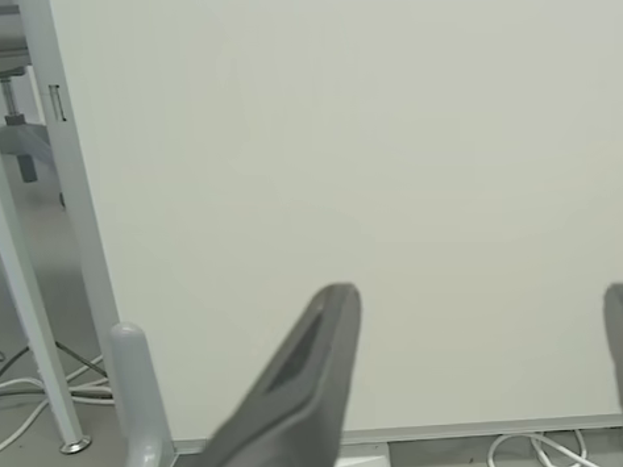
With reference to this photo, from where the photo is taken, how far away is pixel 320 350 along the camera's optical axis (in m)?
0.092

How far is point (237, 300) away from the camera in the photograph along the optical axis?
788 mm

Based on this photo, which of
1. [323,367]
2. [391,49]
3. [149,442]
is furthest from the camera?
[149,442]

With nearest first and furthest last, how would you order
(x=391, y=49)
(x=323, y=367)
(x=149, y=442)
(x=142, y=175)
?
(x=323, y=367) < (x=391, y=49) < (x=142, y=175) < (x=149, y=442)

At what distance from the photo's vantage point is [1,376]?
125.2cm

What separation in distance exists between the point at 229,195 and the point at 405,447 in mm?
431

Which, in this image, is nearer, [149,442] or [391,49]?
[391,49]

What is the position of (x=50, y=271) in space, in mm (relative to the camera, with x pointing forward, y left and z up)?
(1829, 624, -97)

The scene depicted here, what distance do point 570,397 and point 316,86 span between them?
486 mm

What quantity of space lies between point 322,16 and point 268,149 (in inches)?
5.81

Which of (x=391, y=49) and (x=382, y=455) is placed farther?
(x=382, y=455)

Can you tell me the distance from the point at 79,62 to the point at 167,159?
120mm

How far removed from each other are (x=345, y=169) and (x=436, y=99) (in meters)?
0.123

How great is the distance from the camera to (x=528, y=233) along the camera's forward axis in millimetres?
695

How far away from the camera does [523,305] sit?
0.729 metres

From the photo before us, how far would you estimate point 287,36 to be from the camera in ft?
2.198

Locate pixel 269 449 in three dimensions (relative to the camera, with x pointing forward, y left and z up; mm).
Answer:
(78, 5, -25)

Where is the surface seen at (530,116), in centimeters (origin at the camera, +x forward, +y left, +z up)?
(64.9, -22.5, 12.6)

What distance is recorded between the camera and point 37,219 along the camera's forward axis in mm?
2226

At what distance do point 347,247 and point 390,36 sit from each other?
234 mm

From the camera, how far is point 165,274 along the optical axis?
79.1 centimetres

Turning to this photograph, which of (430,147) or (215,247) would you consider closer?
(430,147)

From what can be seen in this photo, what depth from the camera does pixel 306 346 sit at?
0.096 metres
